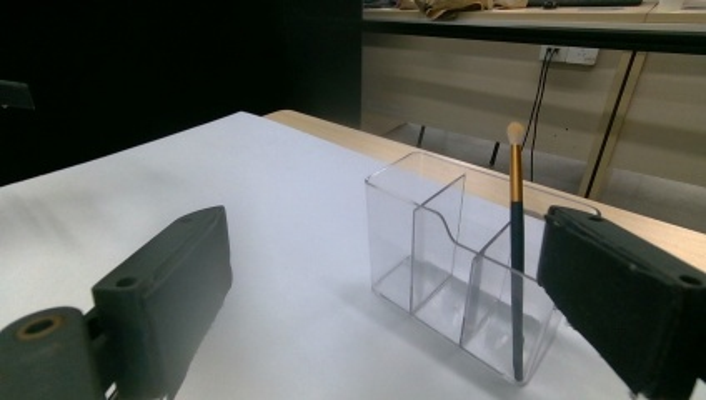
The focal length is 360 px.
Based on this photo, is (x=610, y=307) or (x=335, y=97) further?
(x=335, y=97)

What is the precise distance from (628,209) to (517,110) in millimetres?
613

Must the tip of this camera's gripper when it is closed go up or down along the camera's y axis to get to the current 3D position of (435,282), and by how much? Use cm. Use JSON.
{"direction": "down", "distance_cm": 4.7}

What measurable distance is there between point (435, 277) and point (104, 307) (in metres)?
0.200

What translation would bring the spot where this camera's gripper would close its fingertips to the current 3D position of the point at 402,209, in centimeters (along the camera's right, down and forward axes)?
(2.2, 0.0, 11.3)

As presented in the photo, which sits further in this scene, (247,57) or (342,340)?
(247,57)

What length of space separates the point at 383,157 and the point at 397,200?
1.066 ft

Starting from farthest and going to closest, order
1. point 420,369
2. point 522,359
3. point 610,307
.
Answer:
point 420,369, point 522,359, point 610,307

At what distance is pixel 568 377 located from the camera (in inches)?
8.67

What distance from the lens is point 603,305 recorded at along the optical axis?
0.227ft

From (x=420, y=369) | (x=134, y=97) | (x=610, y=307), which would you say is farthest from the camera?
(x=134, y=97)

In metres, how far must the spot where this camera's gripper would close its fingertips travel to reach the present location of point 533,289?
0.112

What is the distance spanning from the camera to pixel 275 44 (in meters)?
1.270

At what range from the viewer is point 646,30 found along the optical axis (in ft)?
2.579

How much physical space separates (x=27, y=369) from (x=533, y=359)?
0.225 meters

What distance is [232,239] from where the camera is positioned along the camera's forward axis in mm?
361

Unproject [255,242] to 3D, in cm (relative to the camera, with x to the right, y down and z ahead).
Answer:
(-9.4, 4.2, 35.3)

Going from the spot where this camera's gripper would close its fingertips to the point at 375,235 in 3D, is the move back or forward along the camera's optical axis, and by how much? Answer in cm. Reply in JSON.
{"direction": "forward", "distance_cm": 14.6}

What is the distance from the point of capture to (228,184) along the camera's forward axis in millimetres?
458

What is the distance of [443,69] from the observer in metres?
1.537

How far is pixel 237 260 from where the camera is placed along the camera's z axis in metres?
0.333

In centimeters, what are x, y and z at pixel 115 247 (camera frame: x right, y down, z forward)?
(-23.7, 4.8, 36.0)

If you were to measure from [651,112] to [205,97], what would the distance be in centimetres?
140.4

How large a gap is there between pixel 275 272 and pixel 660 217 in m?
1.655

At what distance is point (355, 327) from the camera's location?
0.262 meters

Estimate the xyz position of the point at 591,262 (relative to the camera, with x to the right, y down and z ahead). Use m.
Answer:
(0.047, 0.012, 0.071)

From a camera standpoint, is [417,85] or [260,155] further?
[417,85]
